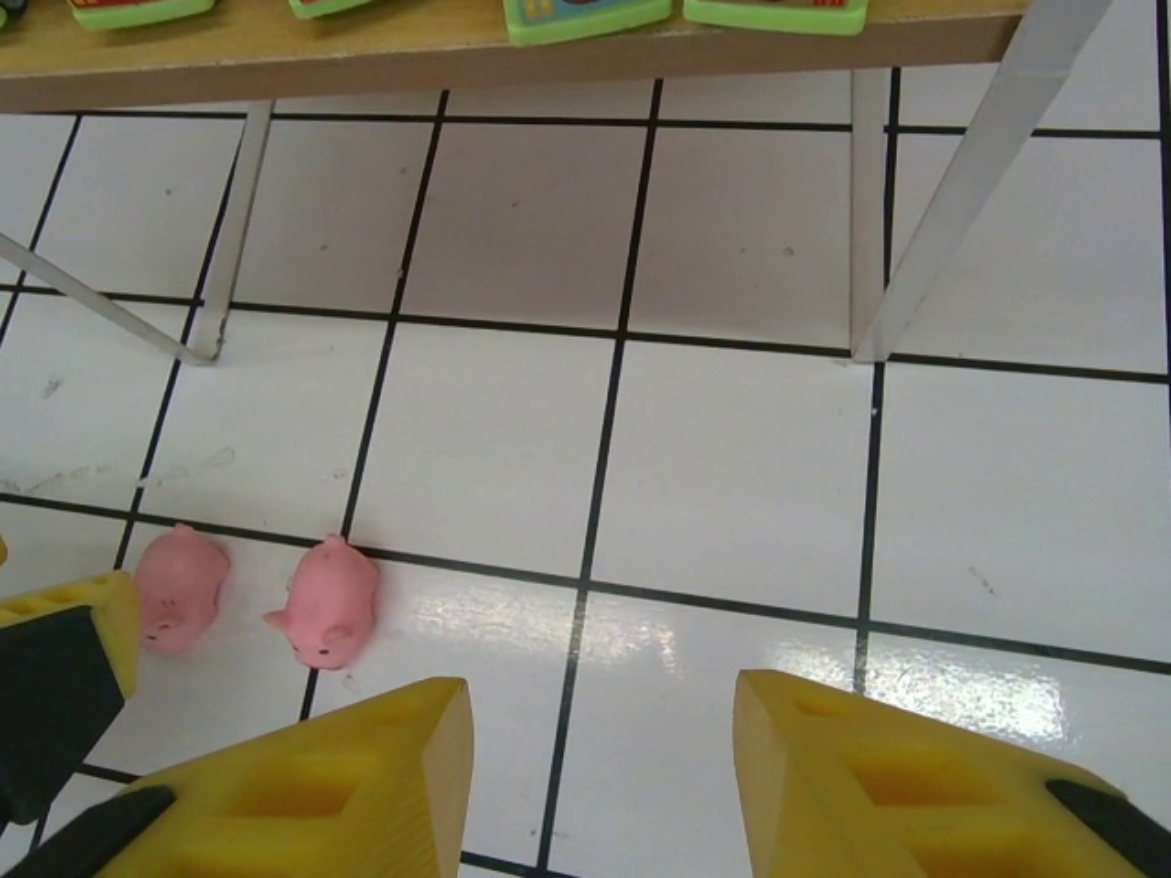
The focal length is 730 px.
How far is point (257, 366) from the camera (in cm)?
31.8
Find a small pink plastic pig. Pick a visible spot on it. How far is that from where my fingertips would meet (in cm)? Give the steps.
Where the fingertips would meet: pixel (601, 713), depth ≈ 9.3 cm
Small pink plastic pig: pixel (326, 617), depth ≈ 25.8 cm
Ahead = object depth - fingertip depth = 25.8 - 9.3 = 16.5 cm
Right of the fingertips ≈ -9.5 cm
Down from the fingertips ≈ 2.7 cm
Total distance = sqrt(ahead^2 + right^2 + down^2) = sqrt(16.5^2 + (-9.5)^2 + 2.7^2) = 19.2 cm
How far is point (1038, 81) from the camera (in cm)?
12.9
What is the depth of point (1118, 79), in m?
0.286
